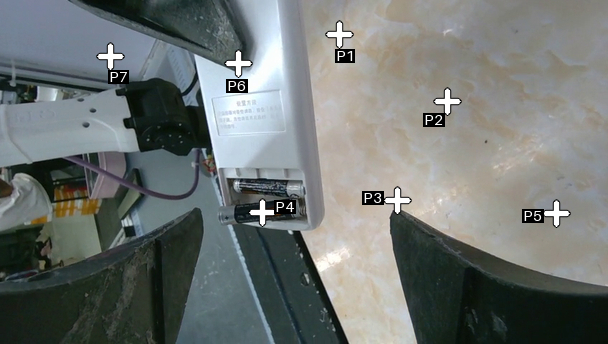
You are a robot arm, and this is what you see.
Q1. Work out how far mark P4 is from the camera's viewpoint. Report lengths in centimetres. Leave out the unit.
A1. 15.1

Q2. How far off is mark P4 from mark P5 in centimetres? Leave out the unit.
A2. 22.1

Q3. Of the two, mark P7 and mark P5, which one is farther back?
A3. mark P7

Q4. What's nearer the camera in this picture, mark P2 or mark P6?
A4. mark P6

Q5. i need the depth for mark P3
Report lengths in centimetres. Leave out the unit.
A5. 31.2

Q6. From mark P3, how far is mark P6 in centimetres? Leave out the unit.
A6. 23.3

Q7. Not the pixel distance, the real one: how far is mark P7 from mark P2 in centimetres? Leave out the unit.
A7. 67.8

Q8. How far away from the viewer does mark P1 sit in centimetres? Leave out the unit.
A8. 34.8

